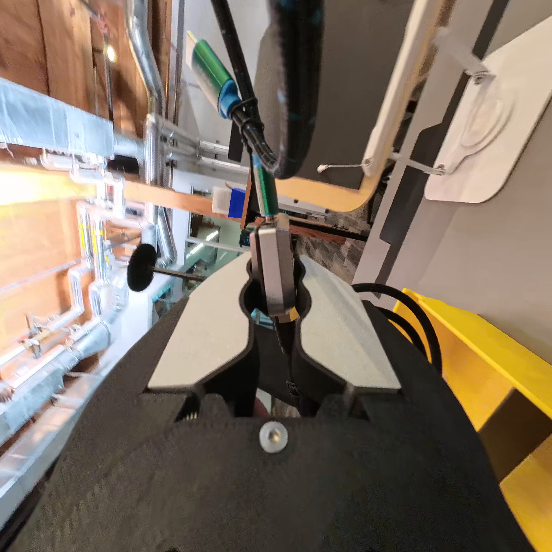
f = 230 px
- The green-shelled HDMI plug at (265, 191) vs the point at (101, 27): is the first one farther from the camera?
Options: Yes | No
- No
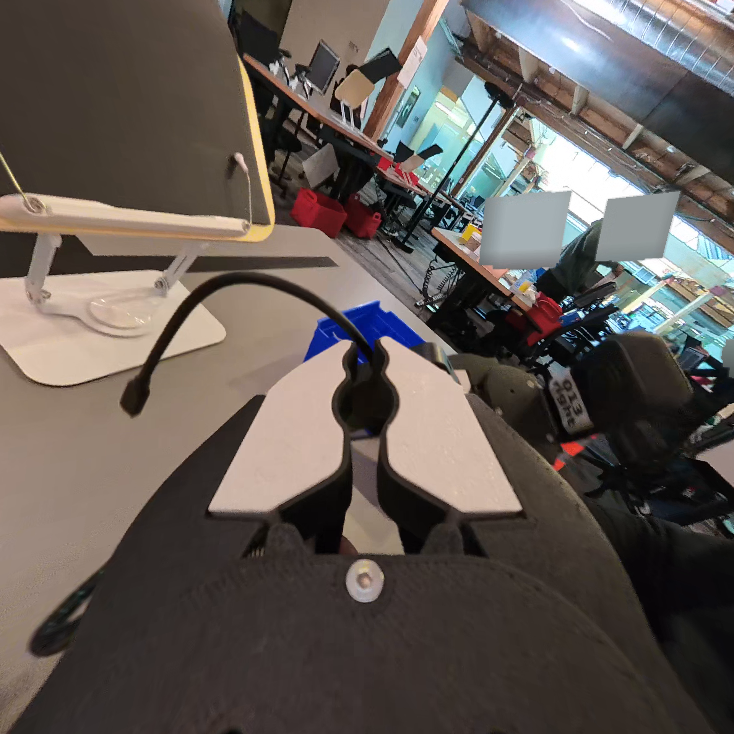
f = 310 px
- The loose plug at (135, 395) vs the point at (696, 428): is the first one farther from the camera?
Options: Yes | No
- No
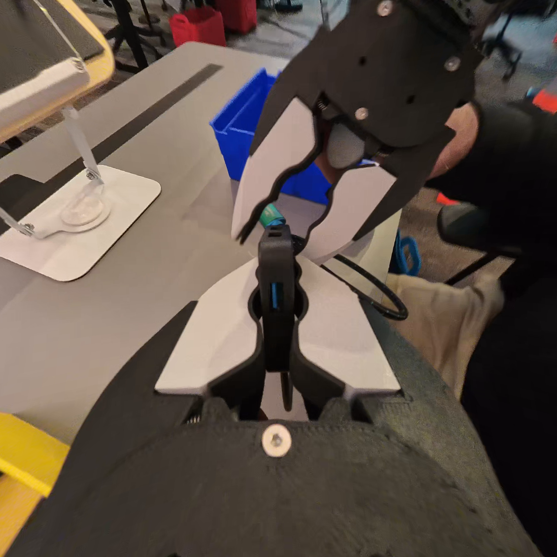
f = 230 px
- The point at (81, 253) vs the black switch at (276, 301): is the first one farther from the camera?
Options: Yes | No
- Yes
